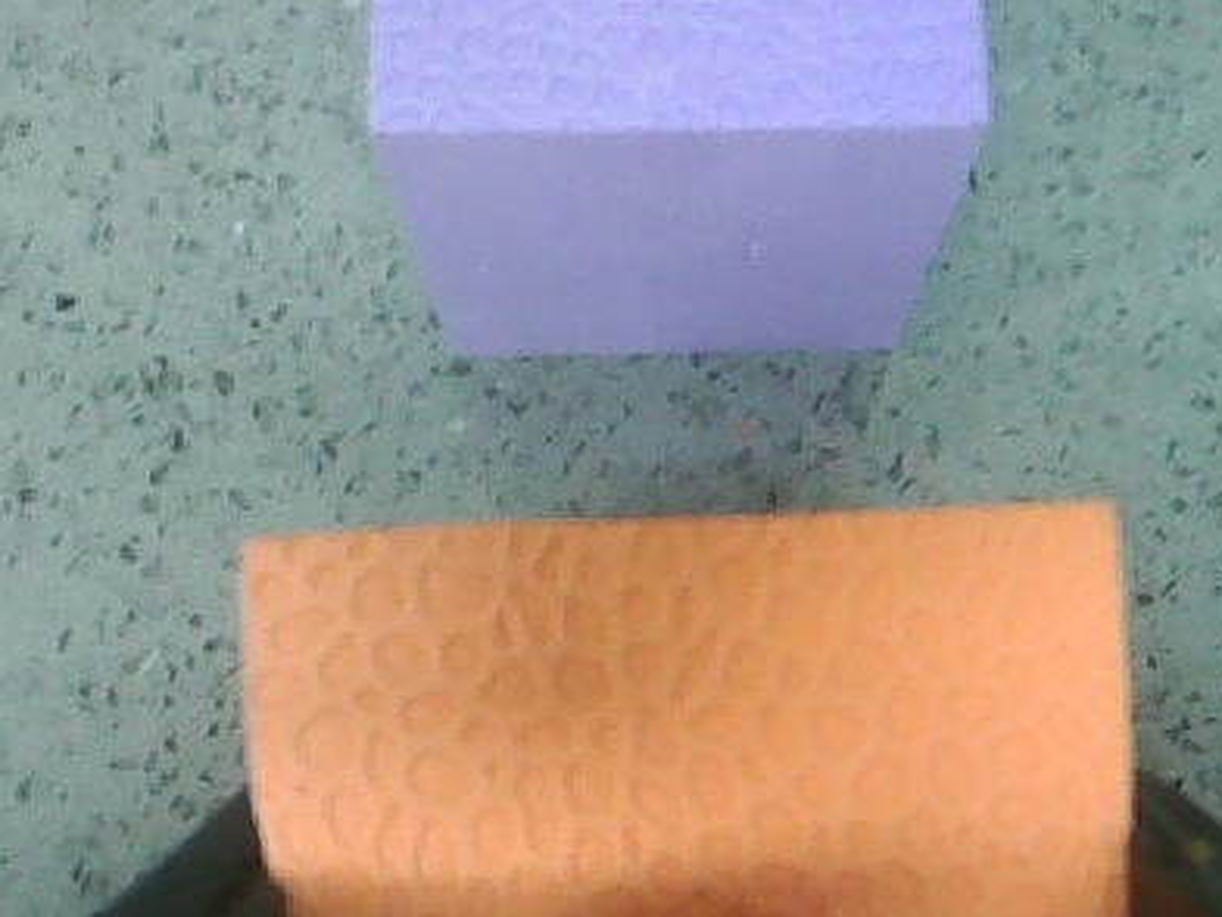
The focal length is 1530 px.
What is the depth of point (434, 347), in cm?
20.3
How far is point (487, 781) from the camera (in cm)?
10.2
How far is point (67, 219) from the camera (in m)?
0.207
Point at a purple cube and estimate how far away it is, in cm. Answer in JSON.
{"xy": [681, 79], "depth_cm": 14.7}
